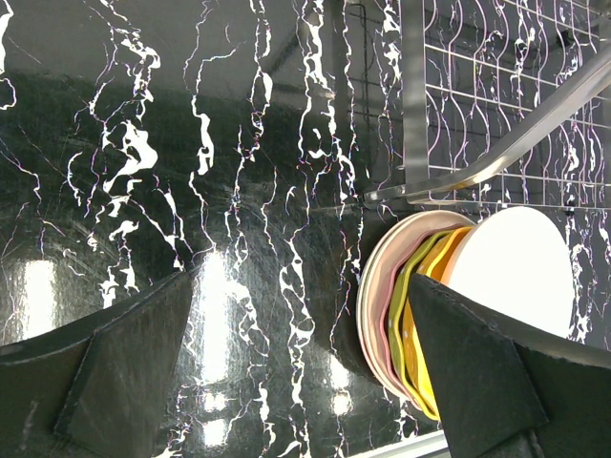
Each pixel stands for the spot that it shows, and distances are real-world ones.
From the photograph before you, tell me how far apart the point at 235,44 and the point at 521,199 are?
0.416 metres

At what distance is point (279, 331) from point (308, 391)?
68 mm

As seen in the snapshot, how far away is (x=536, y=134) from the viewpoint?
229mm

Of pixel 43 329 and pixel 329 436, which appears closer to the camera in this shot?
pixel 43 329

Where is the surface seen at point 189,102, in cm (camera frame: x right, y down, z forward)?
(-9.9, -11.0, 31.3)

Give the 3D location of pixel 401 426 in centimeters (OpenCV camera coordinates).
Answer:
(10.3, 21.1, 40.3)

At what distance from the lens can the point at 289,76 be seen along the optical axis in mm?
355

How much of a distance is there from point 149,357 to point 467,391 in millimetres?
88

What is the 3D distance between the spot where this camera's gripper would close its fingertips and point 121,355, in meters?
0.074

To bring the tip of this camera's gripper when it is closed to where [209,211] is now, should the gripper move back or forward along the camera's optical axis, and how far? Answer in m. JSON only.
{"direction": "forward", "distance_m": 0.169}

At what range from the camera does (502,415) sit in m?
0.080

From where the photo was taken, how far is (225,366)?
0.320 meters

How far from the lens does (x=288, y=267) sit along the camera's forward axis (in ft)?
1.145

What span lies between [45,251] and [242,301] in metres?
0.154

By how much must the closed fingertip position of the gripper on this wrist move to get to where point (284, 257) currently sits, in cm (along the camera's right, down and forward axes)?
(-1.9, 0.4, 19.9)

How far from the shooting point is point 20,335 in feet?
0.845

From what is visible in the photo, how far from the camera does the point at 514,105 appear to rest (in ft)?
1.649

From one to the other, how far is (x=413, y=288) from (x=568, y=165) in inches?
21.92

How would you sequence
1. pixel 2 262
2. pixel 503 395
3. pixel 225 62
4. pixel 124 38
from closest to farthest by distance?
pixel 503 395
pixel 2 262
pixel 124 38
pixel 225 62

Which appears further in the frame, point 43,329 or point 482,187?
point 482,187

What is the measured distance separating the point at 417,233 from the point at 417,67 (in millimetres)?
157

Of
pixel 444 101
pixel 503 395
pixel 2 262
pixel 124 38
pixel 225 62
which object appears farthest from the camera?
pixel 444 101

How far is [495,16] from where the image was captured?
1.610ft

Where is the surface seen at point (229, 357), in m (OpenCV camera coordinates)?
(-0.067, 0.108, 0.322)

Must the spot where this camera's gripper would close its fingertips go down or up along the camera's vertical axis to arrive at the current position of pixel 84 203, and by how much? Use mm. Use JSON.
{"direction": "up", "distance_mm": 41}

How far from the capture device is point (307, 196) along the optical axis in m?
0.360
